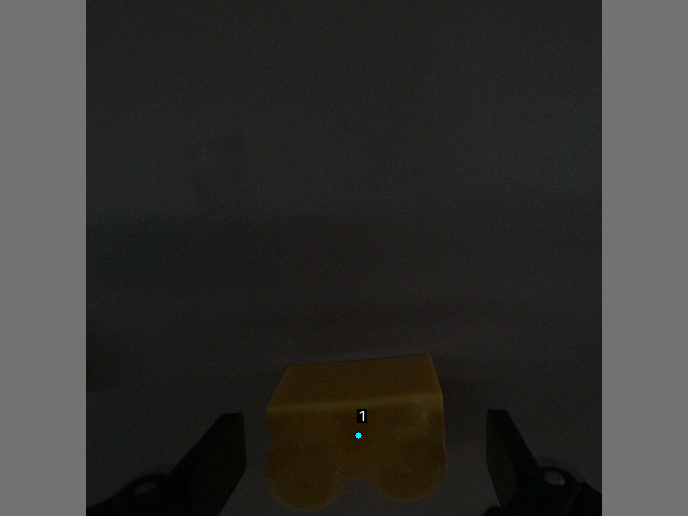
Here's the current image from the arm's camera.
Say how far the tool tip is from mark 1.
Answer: 16 mm
